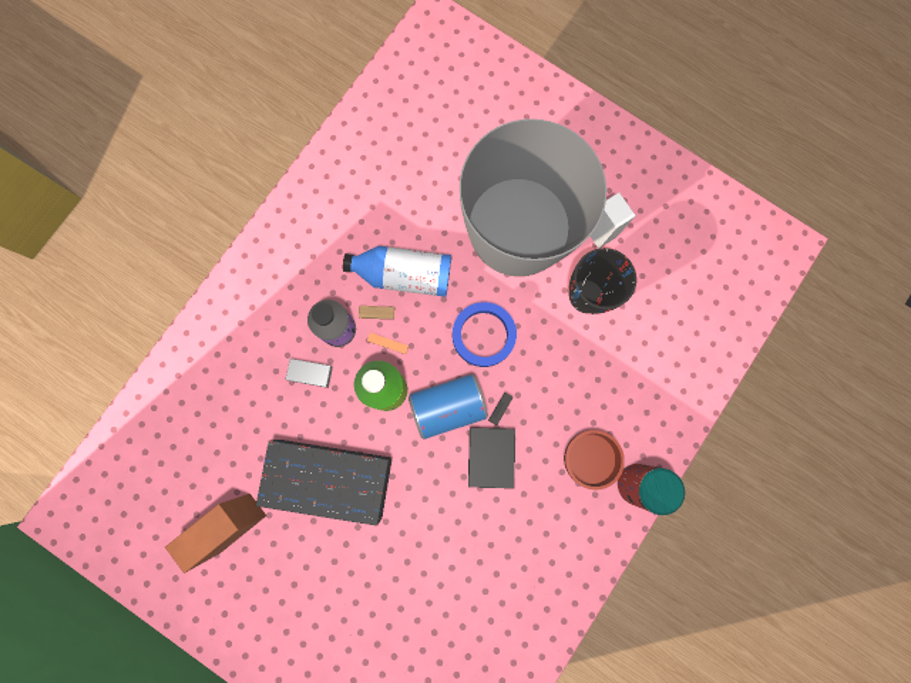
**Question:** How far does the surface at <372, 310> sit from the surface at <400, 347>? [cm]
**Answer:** 7.7

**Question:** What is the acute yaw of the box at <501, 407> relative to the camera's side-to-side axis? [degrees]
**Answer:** 60

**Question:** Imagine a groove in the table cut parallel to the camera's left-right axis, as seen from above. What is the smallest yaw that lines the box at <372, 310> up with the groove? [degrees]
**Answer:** 2

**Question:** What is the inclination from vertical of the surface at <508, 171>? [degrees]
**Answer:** 8

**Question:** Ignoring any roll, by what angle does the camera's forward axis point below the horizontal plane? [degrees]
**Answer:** 82

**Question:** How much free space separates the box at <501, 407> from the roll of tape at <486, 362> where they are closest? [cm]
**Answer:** 4.8

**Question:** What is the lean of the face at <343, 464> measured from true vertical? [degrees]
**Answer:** 90

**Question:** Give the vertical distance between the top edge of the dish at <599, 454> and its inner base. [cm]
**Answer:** 2.7

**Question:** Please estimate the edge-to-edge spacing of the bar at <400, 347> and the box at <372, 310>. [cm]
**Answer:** 2.4

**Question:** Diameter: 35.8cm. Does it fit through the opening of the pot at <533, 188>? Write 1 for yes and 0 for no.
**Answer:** 0

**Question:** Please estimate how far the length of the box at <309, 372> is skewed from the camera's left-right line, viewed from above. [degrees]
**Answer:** 10

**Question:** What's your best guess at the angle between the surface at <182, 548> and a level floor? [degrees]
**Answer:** 0

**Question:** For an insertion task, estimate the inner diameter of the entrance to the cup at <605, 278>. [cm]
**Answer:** 8.6

